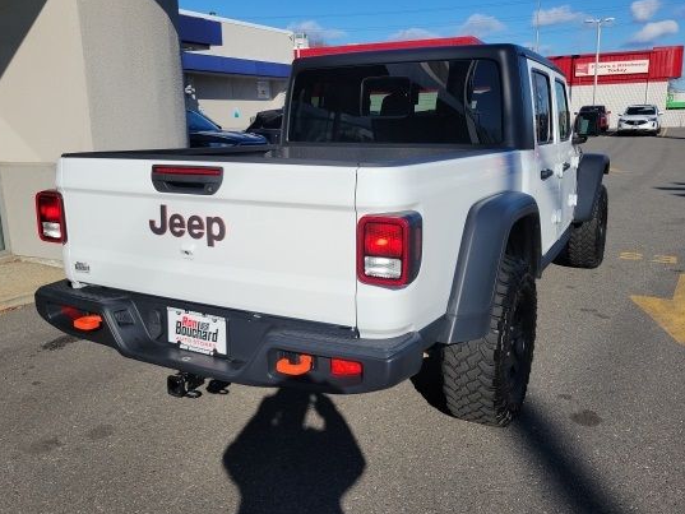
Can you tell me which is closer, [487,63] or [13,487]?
[13,487]

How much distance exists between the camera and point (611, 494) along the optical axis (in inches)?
101

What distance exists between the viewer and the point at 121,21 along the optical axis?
20.2 ft

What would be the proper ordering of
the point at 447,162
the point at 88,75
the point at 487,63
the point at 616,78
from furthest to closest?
the point at 616,78 > the point at 88,75 > the point at 487,63 > the point at 447,162

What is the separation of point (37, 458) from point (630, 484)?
2.77 metres

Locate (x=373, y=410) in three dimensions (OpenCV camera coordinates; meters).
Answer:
(0.17, 0.85, 3.33)

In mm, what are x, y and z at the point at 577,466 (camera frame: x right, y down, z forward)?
(1090, 970, 2783)

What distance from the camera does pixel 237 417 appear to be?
3.27 metres

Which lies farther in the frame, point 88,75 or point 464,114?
point 88,75

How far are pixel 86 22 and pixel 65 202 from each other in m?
3.54

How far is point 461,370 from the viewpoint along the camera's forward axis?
2.87m

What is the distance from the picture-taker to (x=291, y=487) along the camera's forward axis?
2.67 m

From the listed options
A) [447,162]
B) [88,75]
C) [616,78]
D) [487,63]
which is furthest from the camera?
[616,78]

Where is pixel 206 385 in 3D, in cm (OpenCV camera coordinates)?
(-83, 78, 364)

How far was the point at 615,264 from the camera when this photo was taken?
21.2 ft

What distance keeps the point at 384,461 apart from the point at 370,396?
675 millimetres

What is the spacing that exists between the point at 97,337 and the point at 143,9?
4.78 meters

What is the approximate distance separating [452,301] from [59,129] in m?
4.99

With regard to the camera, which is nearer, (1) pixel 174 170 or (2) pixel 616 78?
(1) pixel 174 170

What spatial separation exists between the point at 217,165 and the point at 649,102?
48.9m

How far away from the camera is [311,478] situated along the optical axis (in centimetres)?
273

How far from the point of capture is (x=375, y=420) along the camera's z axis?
322cm

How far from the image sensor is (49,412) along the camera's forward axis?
11.1ft
